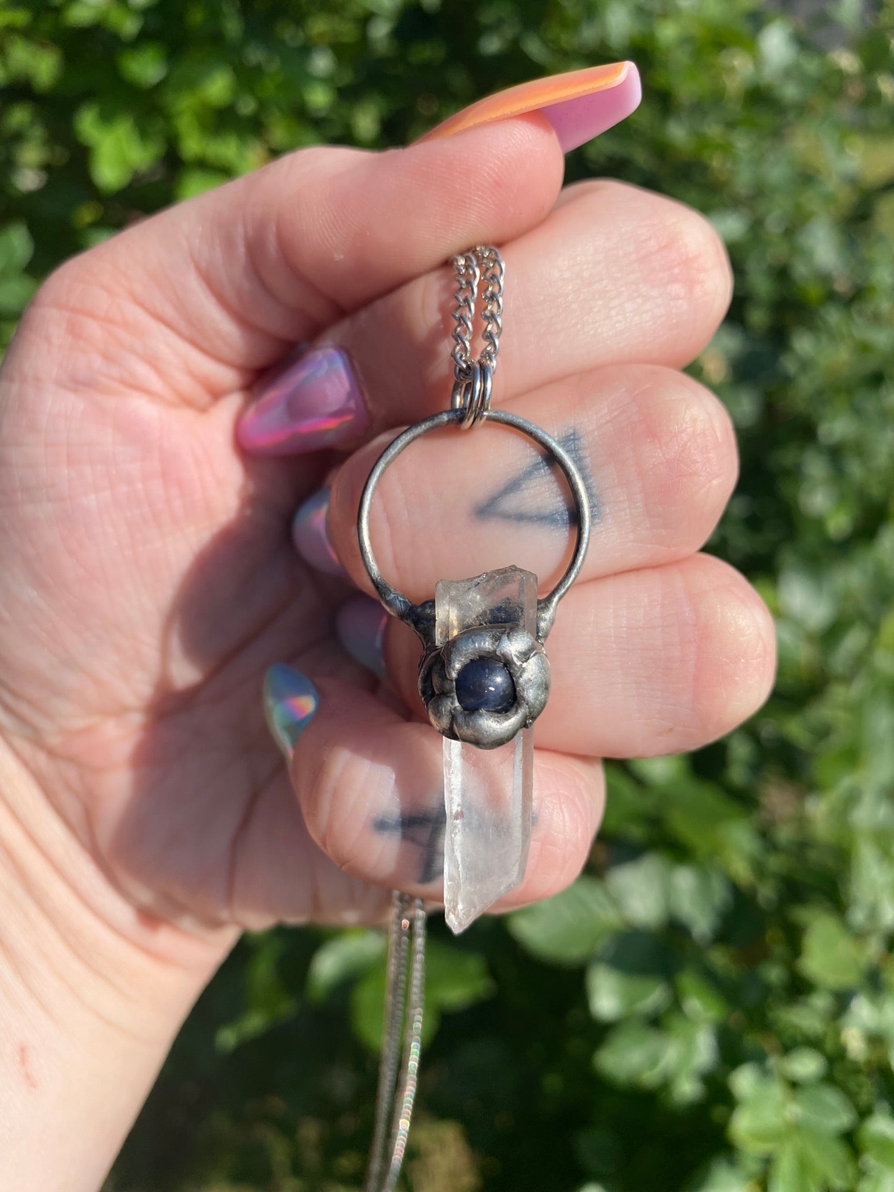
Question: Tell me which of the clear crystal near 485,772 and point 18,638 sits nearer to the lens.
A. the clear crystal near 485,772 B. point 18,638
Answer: A.

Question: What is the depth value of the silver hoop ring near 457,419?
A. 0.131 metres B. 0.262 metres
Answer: A.

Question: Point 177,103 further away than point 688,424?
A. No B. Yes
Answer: B.

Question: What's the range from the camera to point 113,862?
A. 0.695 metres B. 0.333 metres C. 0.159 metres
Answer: C.

